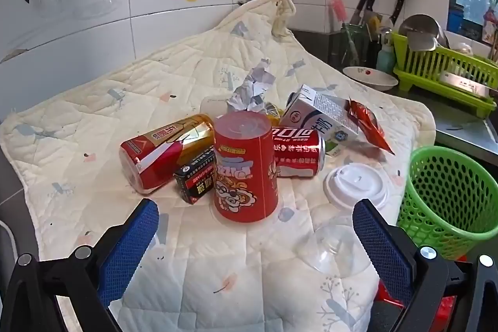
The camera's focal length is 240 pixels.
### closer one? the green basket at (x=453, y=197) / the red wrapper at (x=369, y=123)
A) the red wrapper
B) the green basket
A

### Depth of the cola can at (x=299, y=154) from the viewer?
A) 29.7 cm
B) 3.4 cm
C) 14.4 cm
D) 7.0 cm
A

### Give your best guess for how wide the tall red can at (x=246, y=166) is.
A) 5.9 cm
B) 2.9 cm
A

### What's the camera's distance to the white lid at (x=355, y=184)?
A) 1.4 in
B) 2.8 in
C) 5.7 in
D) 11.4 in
D

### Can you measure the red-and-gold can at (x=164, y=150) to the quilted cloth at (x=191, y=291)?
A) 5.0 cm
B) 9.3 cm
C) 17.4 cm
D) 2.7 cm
C

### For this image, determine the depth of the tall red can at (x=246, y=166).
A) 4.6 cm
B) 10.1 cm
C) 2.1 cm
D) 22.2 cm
D

